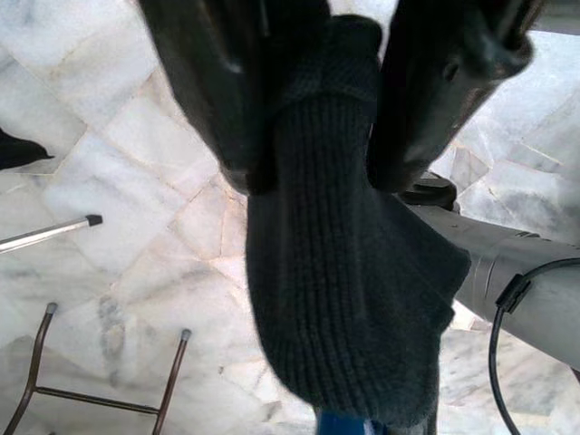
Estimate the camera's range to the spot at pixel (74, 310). 1041 mm
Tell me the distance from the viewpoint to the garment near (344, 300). 61 mm
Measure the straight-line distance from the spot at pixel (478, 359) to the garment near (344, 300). 1186 mm
